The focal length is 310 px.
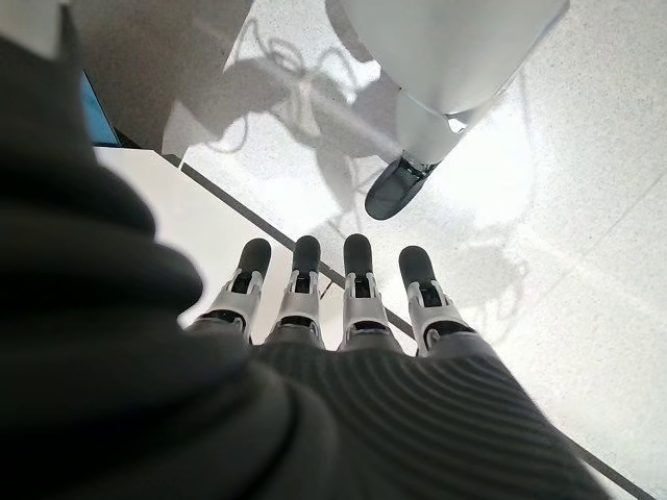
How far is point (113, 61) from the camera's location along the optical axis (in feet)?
1.971

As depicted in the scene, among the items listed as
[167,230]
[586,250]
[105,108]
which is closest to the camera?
[167,230]

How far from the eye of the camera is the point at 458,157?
0.479 meters

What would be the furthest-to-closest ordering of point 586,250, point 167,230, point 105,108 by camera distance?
point 105,108 → point 586,250 → point 167,230

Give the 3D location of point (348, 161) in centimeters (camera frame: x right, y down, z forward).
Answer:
(7.0, -15.2, 52.0)

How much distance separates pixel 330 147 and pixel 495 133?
24.6 centimetres

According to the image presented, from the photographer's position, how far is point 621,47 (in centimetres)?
39.6

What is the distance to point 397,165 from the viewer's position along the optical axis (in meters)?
0.483

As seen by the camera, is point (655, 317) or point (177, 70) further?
point (177, 70)

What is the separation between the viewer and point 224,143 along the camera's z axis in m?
0.573

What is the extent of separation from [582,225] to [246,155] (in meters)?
0.543

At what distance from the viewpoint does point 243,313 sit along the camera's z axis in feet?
0.324

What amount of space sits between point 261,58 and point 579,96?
0.476m

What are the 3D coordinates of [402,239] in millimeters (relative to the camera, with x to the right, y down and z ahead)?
(162, -23, 525)

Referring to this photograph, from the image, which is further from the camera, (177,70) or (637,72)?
(177,70)

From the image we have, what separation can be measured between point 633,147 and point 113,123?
0.872m

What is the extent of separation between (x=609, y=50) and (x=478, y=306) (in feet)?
1.295

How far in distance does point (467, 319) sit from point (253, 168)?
0.454 metres

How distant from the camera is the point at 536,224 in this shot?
0.471 meters

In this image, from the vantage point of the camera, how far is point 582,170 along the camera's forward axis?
0.441 metres

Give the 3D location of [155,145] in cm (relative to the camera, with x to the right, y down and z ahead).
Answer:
(-29.5, -21.1, 61.1)

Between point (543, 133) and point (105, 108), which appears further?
point (105, 108)

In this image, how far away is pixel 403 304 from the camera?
0.542 metres
